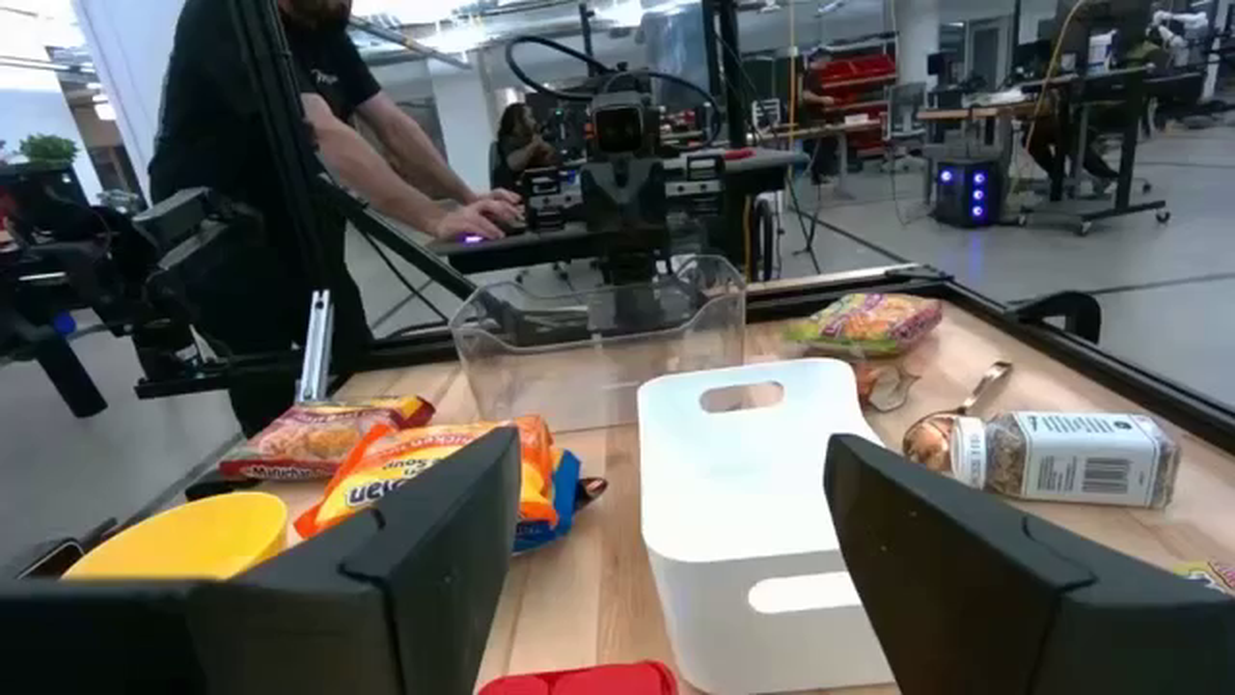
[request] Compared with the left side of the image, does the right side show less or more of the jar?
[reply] more
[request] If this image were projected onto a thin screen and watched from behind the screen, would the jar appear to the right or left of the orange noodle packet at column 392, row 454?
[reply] left
